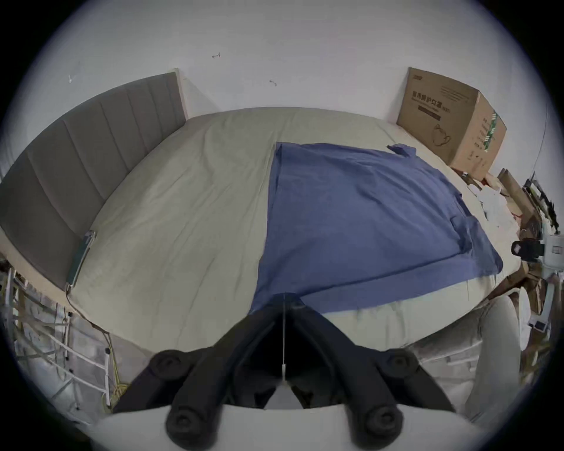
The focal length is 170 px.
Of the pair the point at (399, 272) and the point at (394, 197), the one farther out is the point at (394, 197).
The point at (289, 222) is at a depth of twenty-eight centimetres.
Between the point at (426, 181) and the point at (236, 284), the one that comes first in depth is the point at (236, 284).
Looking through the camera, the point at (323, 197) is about thirty-two centimetres away.
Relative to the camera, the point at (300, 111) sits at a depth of seventy-nine centimetres.
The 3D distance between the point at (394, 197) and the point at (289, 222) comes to twenty-six centimetres.
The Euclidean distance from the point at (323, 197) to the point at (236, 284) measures twenty-two centimetres.
